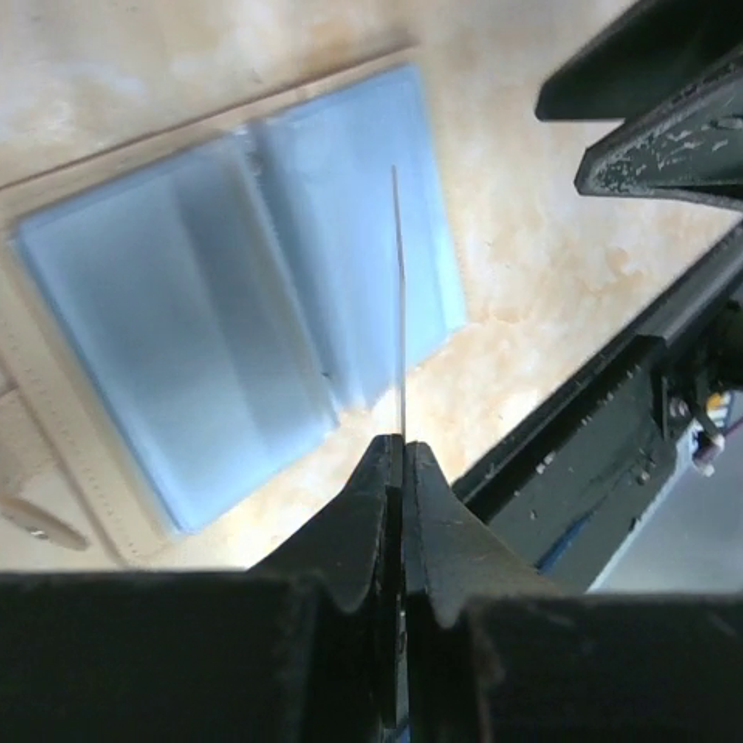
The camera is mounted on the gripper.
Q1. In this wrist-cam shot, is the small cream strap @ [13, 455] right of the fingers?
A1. no

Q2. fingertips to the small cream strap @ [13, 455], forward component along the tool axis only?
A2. 0.6 cm from the fingertips.

